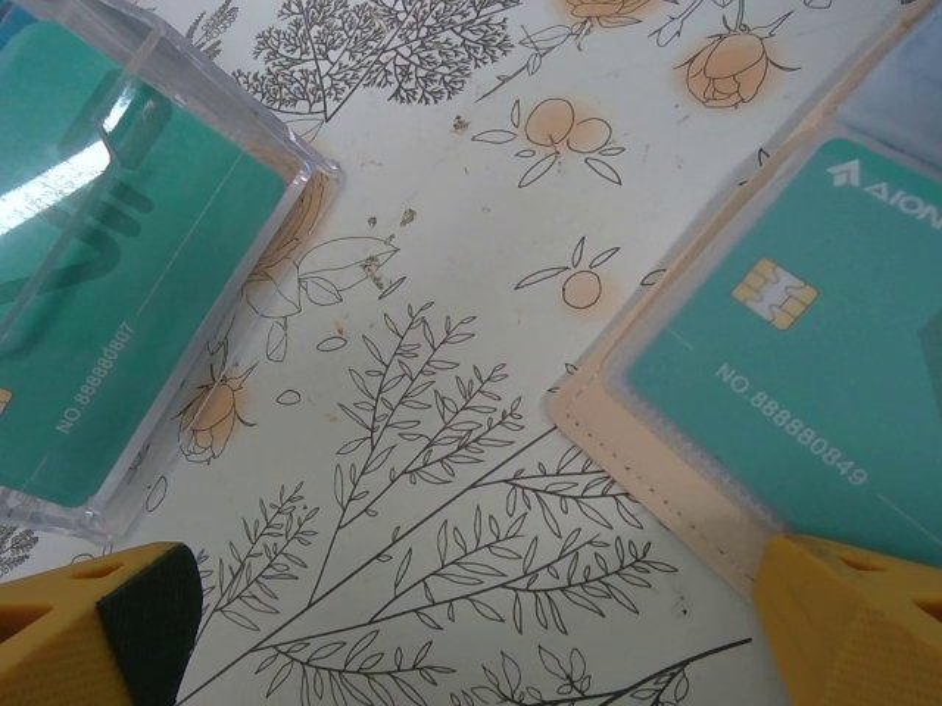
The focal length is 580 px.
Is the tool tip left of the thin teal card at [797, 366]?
yes
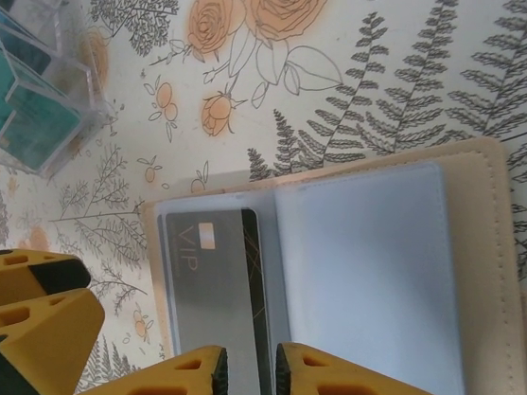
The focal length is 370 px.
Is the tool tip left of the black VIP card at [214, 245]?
no
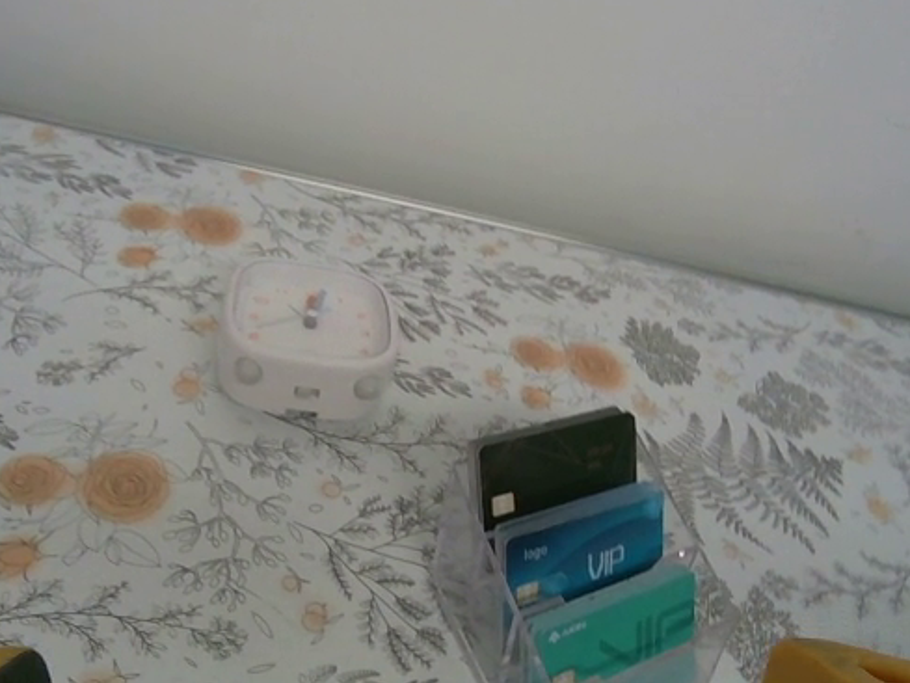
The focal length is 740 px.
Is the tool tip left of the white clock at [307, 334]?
no
